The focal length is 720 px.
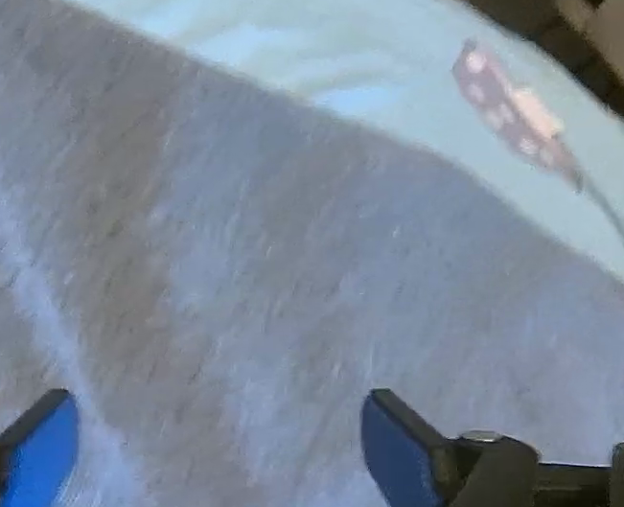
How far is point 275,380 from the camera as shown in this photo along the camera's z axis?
276 mm

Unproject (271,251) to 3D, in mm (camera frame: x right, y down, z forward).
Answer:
(-17, -1, 302)

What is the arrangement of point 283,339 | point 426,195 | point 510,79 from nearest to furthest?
point 283,339 → point 426,195 → point 510,79

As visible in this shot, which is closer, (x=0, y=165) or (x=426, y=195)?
(x=0, y=165)

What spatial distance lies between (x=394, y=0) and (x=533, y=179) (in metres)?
0.188

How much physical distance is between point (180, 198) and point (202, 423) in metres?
0.092

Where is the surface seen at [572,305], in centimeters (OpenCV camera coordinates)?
(15.4, 3.0, 40.6)

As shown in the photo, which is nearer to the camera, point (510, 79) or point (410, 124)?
point (410, 124)

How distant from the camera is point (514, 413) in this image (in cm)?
33.7

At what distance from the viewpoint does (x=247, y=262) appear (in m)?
0.295

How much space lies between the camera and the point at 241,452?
0.248 meters

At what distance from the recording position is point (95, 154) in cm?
27.2

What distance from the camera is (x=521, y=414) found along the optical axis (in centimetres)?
33.9

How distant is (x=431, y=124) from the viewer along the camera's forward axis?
476 mm

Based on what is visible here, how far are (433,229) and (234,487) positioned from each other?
0.570 feet

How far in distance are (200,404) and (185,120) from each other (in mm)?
118

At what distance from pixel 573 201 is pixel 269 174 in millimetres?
316

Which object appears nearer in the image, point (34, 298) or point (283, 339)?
point (34, 298)

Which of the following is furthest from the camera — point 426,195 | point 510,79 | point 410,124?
point 510,79

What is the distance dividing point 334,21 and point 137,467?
363mm

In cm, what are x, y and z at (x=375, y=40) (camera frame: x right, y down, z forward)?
(4.8, -15.3, 50.7)

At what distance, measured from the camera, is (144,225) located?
27.5 cm

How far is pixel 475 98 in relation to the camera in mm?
545
